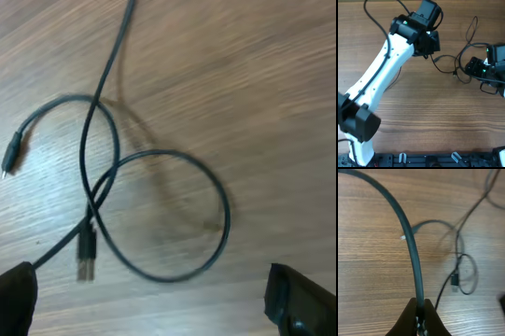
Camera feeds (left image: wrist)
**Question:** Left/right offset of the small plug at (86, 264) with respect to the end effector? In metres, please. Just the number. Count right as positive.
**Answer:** -0.055

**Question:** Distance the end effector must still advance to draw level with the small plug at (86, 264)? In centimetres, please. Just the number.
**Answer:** 11.1

